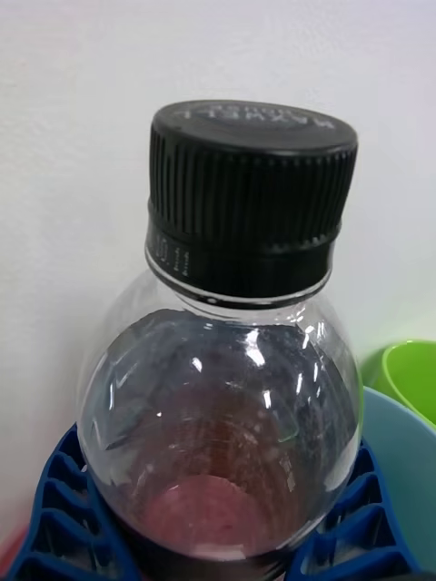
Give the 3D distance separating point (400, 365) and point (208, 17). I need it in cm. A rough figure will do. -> about 38 cm
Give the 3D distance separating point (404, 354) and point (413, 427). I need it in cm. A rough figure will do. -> about 12 cm
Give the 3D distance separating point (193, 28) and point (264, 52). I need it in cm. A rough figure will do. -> about 4 cm
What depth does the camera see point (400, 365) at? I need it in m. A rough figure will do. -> about 0.40 m
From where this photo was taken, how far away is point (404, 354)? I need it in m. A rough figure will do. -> about 0.40 m
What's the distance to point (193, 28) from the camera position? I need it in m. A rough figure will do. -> about 0.16 m
